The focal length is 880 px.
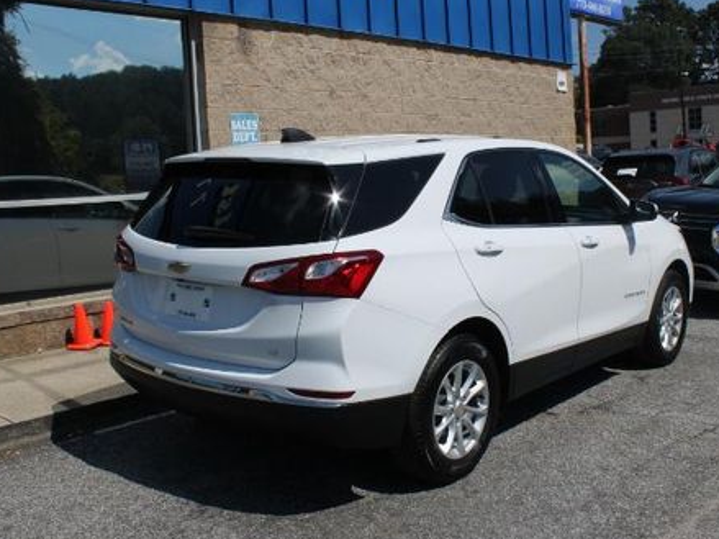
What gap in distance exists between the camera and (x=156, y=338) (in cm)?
443

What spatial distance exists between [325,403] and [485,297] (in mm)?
1099

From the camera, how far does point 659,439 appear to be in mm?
4979

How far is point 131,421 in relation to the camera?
5.70m

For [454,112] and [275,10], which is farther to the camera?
[454,112]

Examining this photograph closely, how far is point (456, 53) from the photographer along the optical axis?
1122 centimetres

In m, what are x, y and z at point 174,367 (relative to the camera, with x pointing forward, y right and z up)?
(4.29, -0.89, -0.47)

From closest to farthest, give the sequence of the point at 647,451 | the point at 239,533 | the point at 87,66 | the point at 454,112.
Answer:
the point at 239,533 < the point at 647,451 < the point at 87,66 < the point at 454,112

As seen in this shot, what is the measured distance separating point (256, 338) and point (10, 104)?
14.8 ft

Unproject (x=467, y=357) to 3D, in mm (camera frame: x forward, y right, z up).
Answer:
(4370, 540, -441)

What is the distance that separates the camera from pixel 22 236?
7.40 meters

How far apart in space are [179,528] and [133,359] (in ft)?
3.09

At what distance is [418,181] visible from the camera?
4357mm

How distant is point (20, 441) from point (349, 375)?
98.9 inches

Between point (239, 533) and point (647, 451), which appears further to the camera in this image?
point (647, 451)

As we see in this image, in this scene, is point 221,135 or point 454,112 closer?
point 221,135

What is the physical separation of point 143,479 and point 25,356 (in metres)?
2.86

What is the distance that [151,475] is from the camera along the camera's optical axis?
4.71 meters

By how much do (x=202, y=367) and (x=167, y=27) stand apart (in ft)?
17.1

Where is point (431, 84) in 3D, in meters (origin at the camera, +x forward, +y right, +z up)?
(10.89, 0.90, 2.31)

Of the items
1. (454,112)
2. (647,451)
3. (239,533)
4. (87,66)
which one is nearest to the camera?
(239,533)

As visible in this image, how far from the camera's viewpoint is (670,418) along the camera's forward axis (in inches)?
211

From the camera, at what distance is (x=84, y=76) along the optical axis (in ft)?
25.9
